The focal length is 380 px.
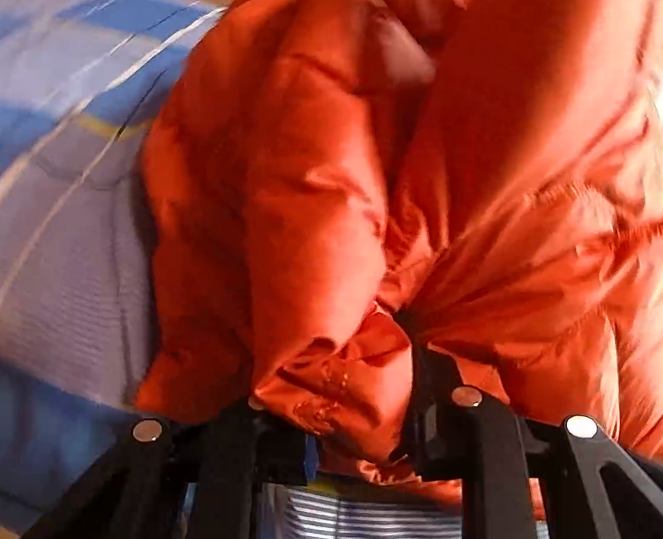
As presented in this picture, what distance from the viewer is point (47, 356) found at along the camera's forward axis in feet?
0.359

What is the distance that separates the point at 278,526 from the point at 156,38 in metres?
0.392

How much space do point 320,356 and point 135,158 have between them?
168 mm

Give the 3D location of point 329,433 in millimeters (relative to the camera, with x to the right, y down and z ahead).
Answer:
(-1, 39, 84)

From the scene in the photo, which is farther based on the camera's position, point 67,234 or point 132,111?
point 132,111

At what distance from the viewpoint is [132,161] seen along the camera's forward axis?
0.185m

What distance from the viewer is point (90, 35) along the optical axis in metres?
0.255

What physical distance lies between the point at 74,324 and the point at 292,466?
10.2 cm

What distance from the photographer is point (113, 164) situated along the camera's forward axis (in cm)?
17.9

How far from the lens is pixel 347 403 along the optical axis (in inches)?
3.35

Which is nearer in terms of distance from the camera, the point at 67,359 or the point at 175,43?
the point at 67,359

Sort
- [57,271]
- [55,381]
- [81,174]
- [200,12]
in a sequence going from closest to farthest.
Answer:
[55,381]
[57,271]
[81,174]
[200,12]

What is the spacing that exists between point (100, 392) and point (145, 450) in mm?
57

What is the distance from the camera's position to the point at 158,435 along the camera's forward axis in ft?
0.253

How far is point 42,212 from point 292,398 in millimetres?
151

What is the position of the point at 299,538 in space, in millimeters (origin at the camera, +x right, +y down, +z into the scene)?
(-13, 97, 112)

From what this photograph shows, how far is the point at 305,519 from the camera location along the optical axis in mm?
117

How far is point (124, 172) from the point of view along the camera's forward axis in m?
0.178

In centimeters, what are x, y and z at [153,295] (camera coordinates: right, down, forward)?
(-7.3, 1.2, 14.4)

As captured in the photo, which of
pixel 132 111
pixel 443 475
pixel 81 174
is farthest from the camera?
pixel 132 111

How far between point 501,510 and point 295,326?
0.059 metres

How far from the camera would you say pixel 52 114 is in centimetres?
18.1
